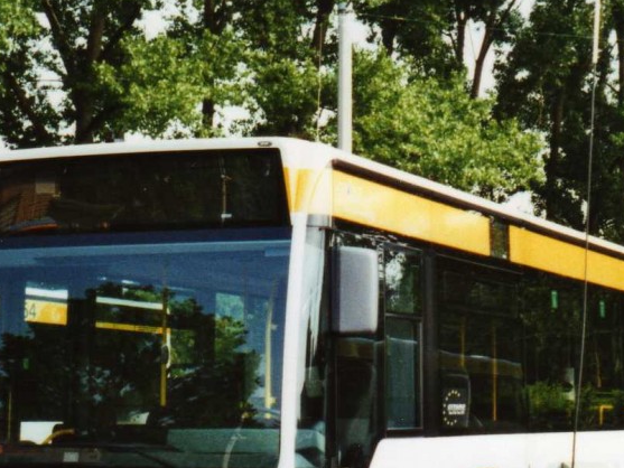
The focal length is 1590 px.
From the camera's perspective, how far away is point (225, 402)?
7.91 m

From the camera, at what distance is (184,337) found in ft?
26.2

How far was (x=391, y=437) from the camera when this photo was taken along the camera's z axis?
8777mm

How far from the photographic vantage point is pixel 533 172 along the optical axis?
109 feet

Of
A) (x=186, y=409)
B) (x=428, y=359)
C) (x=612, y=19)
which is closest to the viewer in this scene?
(x=186, y=409)

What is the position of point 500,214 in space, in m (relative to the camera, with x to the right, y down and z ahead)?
(1.31, -0.14, 10.97)

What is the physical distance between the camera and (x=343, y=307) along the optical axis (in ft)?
25.6

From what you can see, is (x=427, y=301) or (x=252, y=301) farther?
(x=427, y=301)

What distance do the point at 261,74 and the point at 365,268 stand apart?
22497mm

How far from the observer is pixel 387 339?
29.1ft

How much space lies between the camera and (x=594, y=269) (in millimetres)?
13151

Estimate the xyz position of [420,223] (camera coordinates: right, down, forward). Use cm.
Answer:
(66, -6, 960)

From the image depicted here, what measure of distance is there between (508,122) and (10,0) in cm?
1135

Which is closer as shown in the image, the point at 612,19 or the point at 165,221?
the point at 165,221

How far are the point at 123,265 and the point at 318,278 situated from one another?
3.36 ft

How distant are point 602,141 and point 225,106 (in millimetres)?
13506

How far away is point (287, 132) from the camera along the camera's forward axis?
3097 cm

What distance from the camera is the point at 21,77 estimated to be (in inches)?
1231

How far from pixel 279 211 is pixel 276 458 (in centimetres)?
127

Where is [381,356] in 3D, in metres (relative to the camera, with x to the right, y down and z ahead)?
(0.38, 0.68, 8.75)

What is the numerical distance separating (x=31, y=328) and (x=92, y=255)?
49cm

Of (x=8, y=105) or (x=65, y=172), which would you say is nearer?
(x=65, y=172)

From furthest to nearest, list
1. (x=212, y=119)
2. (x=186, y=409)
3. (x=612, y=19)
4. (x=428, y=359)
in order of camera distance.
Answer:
1. (x=612, y=19)
2. (x=212, y=119)
3. (x=428, y=359)
4. (x=186, y=409)
